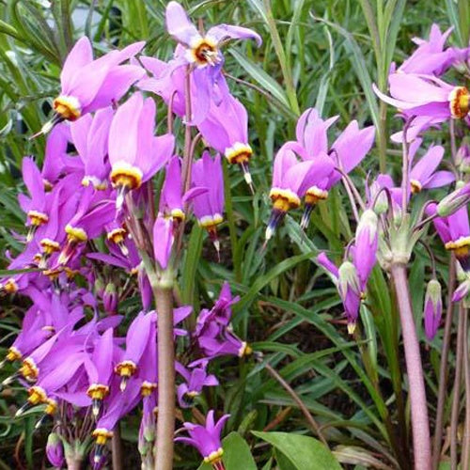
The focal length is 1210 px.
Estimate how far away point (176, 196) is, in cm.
25.2
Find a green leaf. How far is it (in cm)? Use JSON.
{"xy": [269, 278], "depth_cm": 31.0}
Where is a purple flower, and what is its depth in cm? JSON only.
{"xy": [135, 146], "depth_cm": 24.3}
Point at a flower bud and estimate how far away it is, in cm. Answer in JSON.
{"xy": [366, 246], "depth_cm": 25.2}
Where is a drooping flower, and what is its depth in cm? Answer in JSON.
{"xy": [319, 148], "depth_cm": 27.4}
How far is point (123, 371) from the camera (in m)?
0.27
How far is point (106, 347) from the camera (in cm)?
27.0
